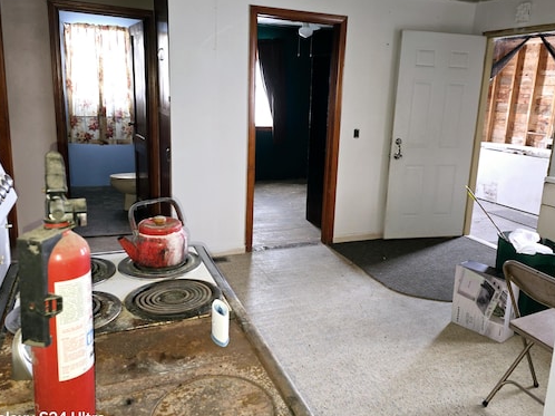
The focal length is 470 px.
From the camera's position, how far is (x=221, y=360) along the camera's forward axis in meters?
1.09

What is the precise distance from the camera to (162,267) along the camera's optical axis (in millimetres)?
1541

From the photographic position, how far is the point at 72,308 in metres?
0.77

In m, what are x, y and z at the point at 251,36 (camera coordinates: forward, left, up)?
(3.81, 0.21, 1.40)

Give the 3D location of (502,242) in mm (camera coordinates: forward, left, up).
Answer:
(2881, -1417, -218)

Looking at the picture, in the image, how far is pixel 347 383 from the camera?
2377 mm

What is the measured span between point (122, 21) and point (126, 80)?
72 centimetres

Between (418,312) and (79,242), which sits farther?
(418,312)

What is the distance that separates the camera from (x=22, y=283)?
0.73 meters

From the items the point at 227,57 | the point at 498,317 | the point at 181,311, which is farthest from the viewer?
the point at 227,57

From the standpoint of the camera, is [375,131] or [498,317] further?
[375,131]

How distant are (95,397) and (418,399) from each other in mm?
1787

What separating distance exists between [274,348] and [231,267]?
4.17 ft

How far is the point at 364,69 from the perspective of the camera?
422 cm

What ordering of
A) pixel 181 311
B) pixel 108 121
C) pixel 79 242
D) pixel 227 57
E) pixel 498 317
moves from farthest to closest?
pixel 108 121 > pixel 227 57 > pixel 498 317 > pixel 181 311 > pixel 79 242

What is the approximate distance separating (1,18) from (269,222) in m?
3.00

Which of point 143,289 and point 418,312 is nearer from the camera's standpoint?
point 143,289

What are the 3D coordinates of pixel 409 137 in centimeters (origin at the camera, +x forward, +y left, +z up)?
(441, -127, 67)

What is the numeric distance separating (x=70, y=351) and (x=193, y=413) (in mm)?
273

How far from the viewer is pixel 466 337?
2.82 metres

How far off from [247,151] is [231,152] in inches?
5.7

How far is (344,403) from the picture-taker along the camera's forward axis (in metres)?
2.23

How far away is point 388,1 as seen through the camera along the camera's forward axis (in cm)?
415
